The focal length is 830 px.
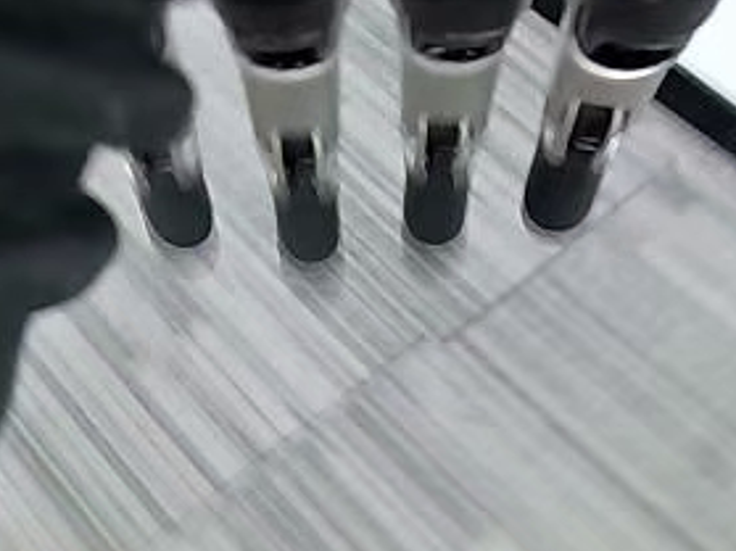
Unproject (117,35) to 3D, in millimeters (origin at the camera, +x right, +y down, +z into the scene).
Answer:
(-17, -15, 57)

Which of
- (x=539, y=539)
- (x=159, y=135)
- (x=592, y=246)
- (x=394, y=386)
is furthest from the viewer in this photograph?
(x=592, y=246)

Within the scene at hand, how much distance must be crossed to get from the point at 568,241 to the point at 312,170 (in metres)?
0.707

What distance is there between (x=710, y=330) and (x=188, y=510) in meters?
0.500

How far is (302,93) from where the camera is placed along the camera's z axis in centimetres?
14.8

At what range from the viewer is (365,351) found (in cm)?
78.3

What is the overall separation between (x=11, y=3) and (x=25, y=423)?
0.755 m

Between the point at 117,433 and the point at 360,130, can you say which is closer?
the point at 117,433

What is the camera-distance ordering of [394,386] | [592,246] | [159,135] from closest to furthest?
[159,135] → [394,386] → [592,246]

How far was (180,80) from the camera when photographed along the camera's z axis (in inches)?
2.61

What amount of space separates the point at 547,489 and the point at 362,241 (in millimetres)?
304

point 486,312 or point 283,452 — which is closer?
point 283,452

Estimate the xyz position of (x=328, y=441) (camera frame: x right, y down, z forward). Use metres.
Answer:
(-0.035, 0.148, 0.731)

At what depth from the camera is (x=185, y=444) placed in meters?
0.727

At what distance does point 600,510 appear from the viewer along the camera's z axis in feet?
2.303

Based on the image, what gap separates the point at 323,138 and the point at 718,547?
0.643 m

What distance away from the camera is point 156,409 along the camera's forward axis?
0.745m

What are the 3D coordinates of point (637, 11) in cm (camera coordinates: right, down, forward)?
(2.8, -2.7, 9.9)

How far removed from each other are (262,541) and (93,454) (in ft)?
0.582

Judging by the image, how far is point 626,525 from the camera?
0.695m

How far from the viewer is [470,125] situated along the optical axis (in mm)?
171

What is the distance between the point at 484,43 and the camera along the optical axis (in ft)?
0.423

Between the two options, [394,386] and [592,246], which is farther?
[592,246]
